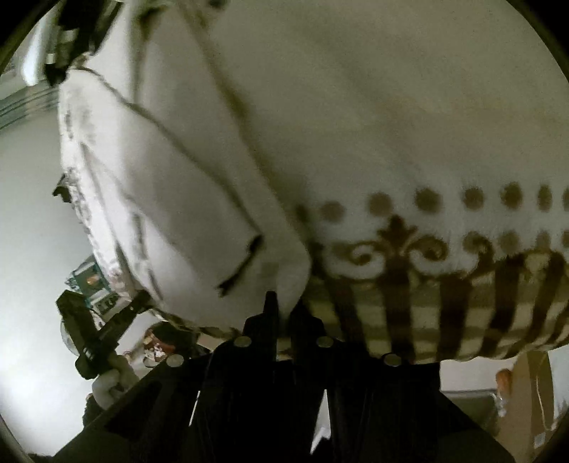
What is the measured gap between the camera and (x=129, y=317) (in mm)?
236

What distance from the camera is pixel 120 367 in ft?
0.681

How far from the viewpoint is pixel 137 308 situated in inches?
9.80
